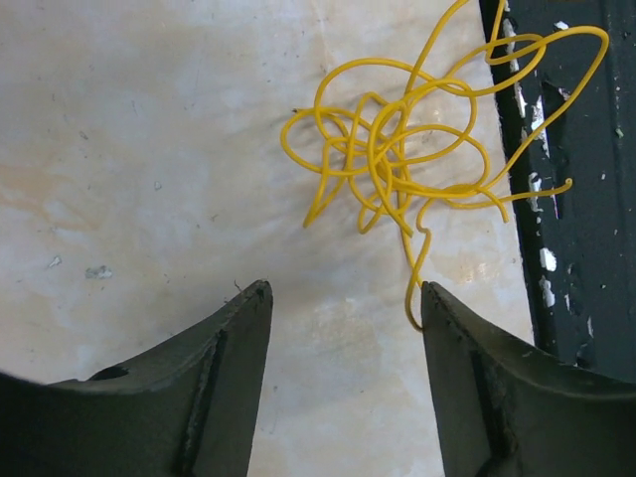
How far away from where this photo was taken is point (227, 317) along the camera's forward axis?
0.109 meters

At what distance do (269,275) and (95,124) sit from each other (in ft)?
0.267

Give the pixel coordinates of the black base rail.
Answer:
(613, 198)

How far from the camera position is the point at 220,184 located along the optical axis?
0.161 m

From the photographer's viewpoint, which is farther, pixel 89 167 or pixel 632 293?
pixel 632 293

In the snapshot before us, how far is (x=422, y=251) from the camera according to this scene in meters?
0.177

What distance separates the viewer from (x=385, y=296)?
17.9 centimetres

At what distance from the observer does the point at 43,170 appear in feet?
0.504

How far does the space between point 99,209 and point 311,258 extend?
0.079 m

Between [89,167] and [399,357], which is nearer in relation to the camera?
[89,167]

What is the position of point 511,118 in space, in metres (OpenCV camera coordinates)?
(0.079, -0.049, 0.169)

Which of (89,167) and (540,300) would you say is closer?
(89,167)

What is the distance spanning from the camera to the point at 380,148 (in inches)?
6.31

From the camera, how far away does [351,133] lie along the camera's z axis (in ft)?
0.522

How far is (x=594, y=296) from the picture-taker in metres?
0.189

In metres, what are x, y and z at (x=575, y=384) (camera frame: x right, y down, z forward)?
(0.040, 0.022, 0.063)

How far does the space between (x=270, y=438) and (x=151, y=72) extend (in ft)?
0.505

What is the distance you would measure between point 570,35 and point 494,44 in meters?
0.034
